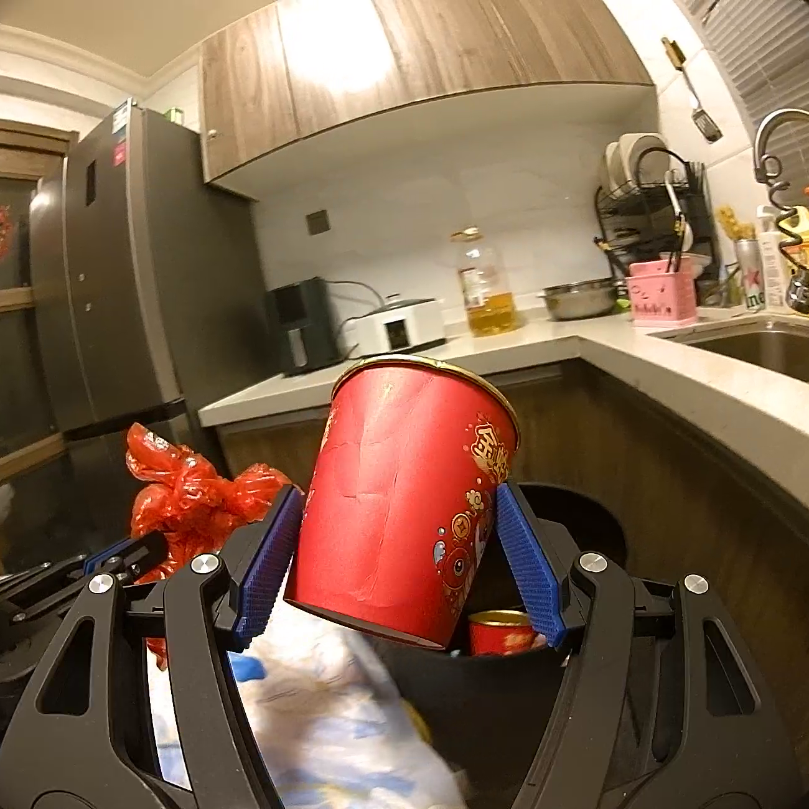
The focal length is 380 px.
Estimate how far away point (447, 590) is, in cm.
9.4
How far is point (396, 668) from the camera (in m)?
0.241
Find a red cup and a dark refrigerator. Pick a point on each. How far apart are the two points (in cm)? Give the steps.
Red cup: pixel (418, 447), depth ≈ 10.8 cm
Dark refrigerator: pixel (148, 282), depth ≈ 80.2 cm
Offset across the image ≈ 73.0 cm
Depth offset = 80.2 − 10.8 = 69.4 cm
Total distance = √(offset across the image² + depth offset²) = √(73.0² + 69.4²) = 100.7 cm
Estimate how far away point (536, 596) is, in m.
0.075
